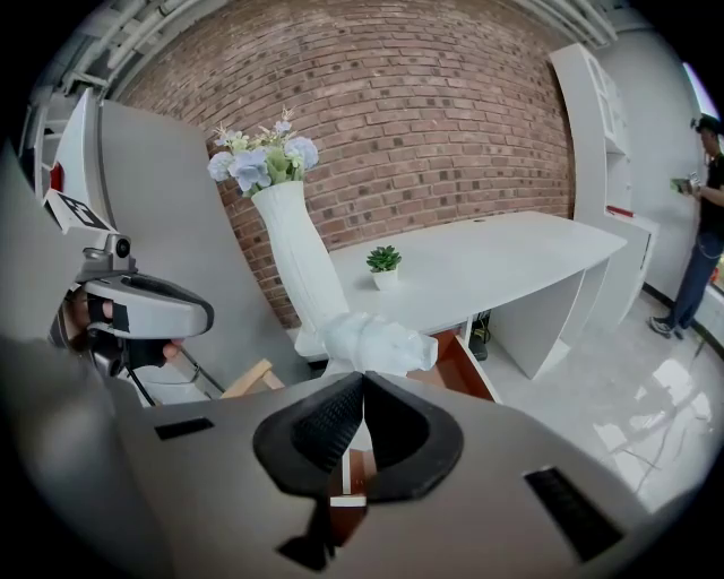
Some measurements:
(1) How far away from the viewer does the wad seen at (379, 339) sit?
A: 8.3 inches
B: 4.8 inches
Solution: B: 4.8 inches
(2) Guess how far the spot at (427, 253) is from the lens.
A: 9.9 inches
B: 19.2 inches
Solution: B: 19.2 inches
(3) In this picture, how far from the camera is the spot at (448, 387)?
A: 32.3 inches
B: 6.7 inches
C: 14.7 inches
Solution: C: 14.7 inches
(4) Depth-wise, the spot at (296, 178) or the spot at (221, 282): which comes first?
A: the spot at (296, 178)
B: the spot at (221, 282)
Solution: A: the spot at (296, 178)
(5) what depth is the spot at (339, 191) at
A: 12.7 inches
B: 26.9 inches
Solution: B: 26.9 inches
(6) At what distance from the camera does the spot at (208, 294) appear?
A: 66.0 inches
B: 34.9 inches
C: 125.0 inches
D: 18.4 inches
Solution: D: 18.4 inches
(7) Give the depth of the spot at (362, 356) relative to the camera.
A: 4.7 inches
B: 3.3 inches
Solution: A: 4.7 inches
